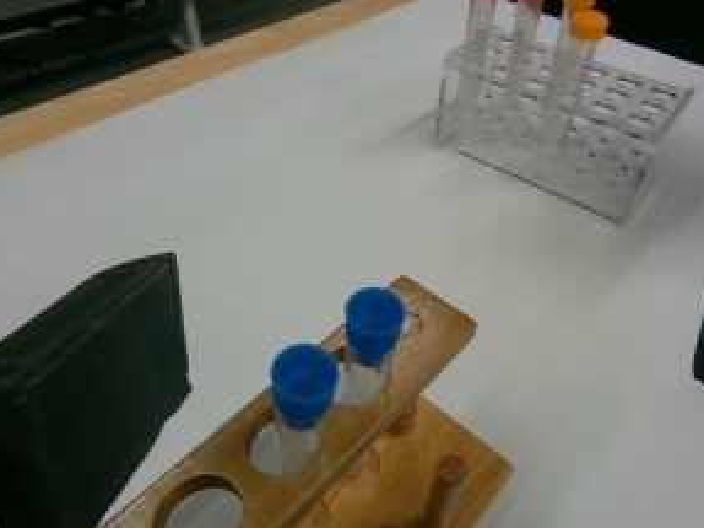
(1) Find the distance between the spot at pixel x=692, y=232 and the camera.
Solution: 34.7cm
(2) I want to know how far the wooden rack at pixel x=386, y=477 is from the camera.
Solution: 22.0cm
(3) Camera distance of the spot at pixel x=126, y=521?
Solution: 14.2cm
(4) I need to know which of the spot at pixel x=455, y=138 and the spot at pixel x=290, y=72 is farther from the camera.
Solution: the spot at pixel x=290, y=72
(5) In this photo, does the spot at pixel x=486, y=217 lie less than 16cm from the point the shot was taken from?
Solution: no
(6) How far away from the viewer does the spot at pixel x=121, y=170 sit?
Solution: 39.3cm
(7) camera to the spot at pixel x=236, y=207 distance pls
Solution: 36.6cm
